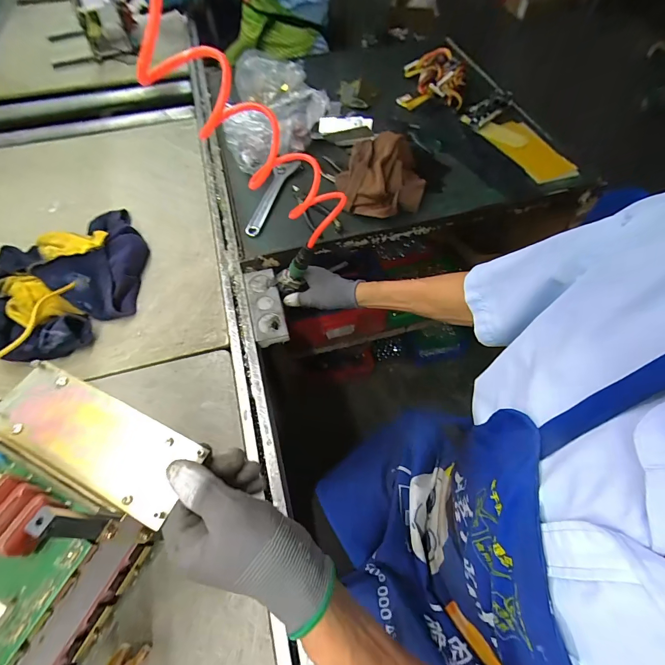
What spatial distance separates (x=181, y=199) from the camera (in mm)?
769

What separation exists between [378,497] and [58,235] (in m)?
0.710

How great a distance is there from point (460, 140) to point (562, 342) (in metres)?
0.749

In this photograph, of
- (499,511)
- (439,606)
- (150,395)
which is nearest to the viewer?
(499,511)

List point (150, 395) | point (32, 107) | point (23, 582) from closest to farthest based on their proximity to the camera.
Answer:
1. point (23, 582)
2. point (150, 395)
3. point (32, 107)

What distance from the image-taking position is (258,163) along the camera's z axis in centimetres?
75.0

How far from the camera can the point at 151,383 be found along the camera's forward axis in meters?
0.547

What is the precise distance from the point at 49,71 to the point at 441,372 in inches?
64.83

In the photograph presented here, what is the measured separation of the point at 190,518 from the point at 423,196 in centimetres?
70.4

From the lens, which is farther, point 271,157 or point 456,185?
point 456,185

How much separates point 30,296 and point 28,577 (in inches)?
19.71

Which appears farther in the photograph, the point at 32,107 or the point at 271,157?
the point at 32,107

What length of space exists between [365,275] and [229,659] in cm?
91.2

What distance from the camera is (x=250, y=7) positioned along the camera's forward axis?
1.255 meters

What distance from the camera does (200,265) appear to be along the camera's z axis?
2.201 ft

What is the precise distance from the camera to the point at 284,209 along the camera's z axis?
736 mm

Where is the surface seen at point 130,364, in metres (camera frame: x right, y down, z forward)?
(-0.321, 0.051, 0.557)

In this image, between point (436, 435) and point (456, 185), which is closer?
point (436, 435)

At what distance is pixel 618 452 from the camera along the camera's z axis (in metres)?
0.189

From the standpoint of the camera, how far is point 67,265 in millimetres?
602

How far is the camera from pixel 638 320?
8.56 inches

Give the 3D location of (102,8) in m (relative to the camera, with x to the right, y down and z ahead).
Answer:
(-0.701, -0.990, 1.071)

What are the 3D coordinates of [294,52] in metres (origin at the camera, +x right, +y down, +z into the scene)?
(-0.149, -1.086, 1.359)
